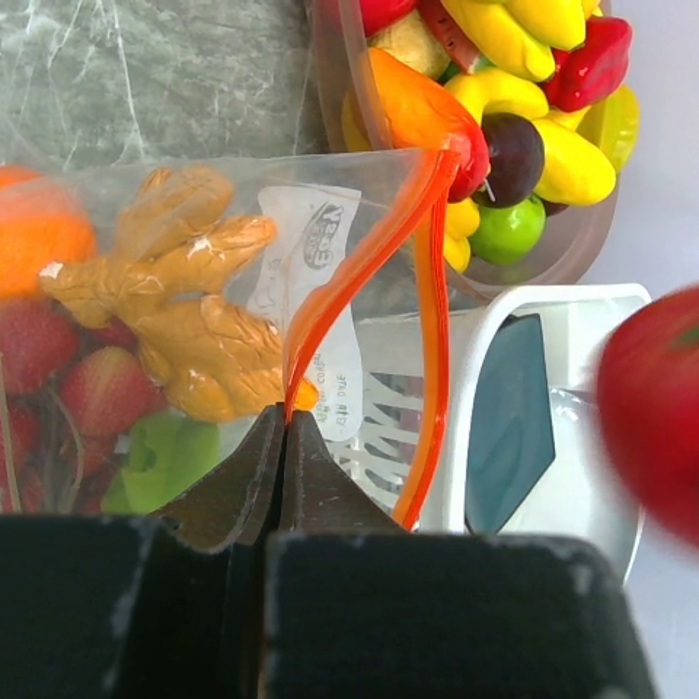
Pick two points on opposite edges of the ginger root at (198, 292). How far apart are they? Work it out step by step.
Actual size ≈ 8.2 cm
Opposite edges: (141, 358), (265, 217)
Apparent size = √((265 - 141)² + (358 - 217)²) = 188 px
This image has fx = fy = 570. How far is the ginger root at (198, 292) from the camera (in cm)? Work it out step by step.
Distance from the camera = focal length · actual size / apparent size = 570 · 8.2 / 188 = 24.9 cm
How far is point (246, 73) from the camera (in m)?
0.407
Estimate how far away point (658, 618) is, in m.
0.699
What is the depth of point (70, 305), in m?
0.240
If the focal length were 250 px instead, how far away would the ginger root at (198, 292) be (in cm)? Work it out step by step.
Distance from the camera = focal length · actual size / apparent size = 250 · 8.2 / 188 = 10.9 cm
